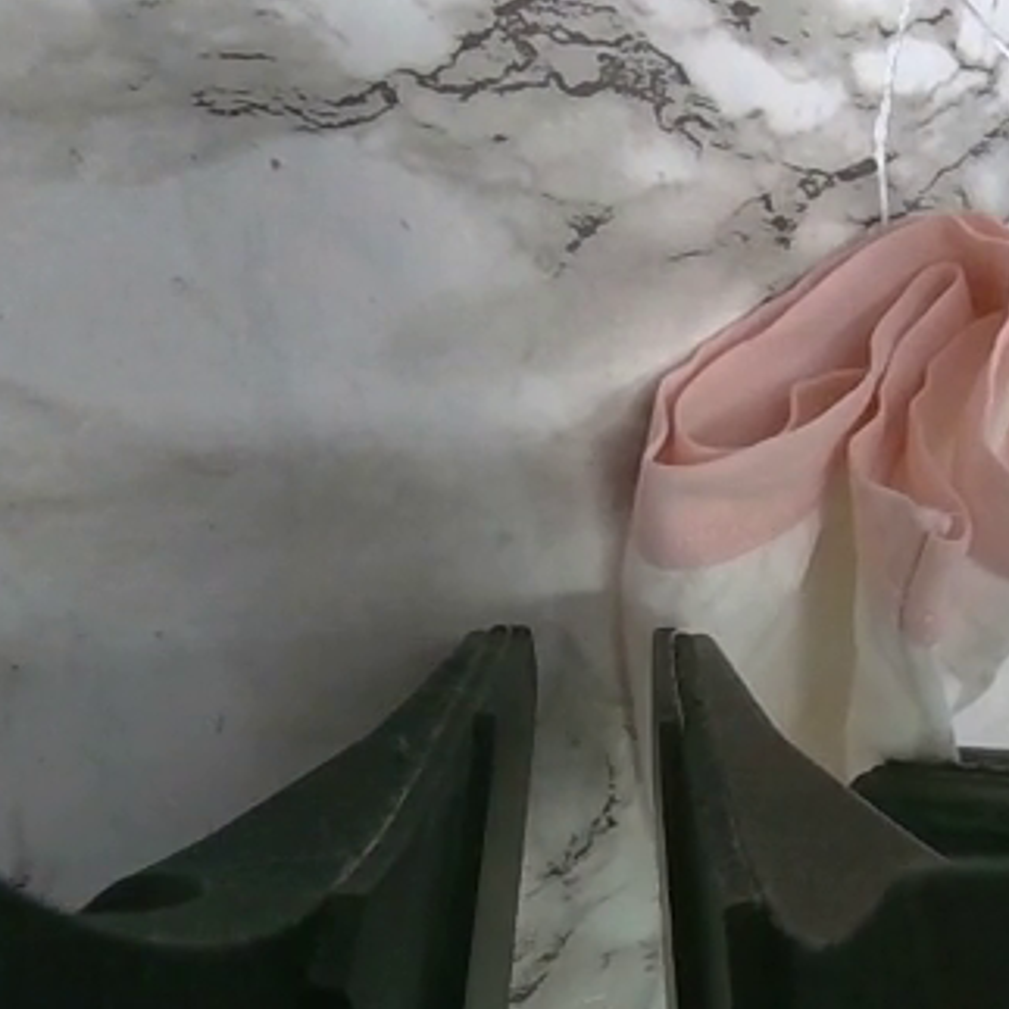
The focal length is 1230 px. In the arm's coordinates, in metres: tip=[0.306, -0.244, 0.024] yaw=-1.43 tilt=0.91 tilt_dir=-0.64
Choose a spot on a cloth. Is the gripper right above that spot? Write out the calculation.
Cloth: pixel (873, 473)
Going straight down, the gripper lands at: (533, 635)
Gap right in the image ≈ 0.043 m
Gap up in the image ≈ 0.018 m
Image right, in the arm's axes = (cos(yaw), sin(yaw)) = (cos(-1.43), sin(-1.43)) = (0.140, -0.990)
Image up, in the arm's axes = (-sin(yaw), cos(yaw)) = (0.990, 0.140)
Move = gap right × image right + gap up × image up = 0.043 × (0.140, -0.990) + 0.018 × (0.990, 0.140) = (0.024, -0.040) m
Target = tip + move = (0.306, -0.244) + (0.024, -0.040) = (0.330, -0.284) m
Length of the move = √(0.024² + (-0.040)²) = 0.047 m
Lined up (within 0.02 m)? 0.047 ≥ 0.02, so no
